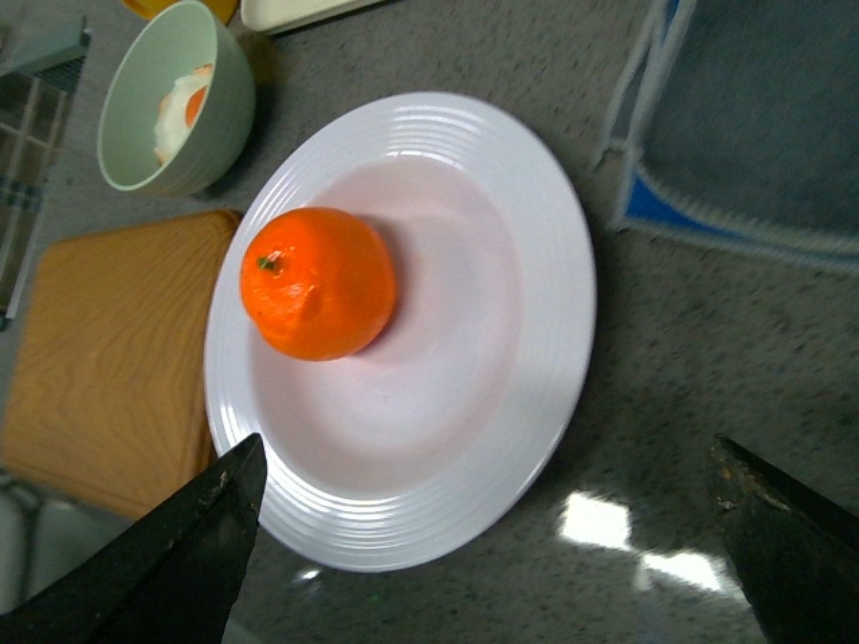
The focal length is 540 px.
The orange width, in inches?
About 2.9 inches
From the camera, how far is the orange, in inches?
About 9.1 inches
